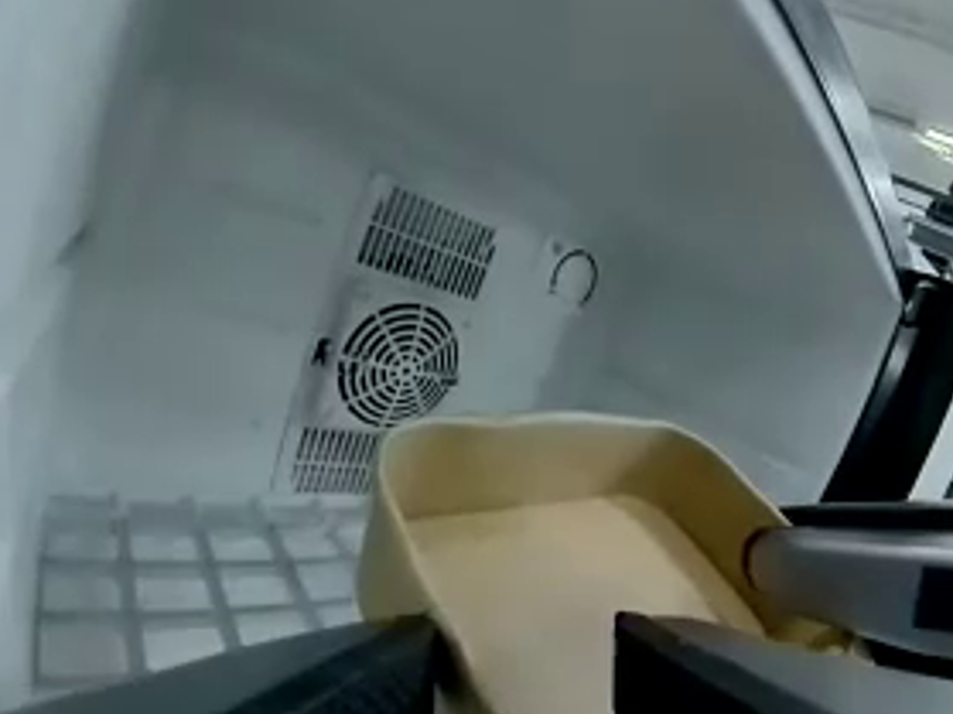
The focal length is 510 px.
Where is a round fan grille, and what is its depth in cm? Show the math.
Pixel: (397, 357)
Edge pixels: (339, 363), (456, 363)
Size in the image = 456 − 339 = 117 px
Physical size ≈ 7.3 cm
Distance = focal length × physical size ÷ size in the image = 510 × 7.3 ÷ 117 = 31.8 cm
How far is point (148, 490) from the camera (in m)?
0.235
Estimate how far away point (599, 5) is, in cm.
11.1
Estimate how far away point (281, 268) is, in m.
0.248
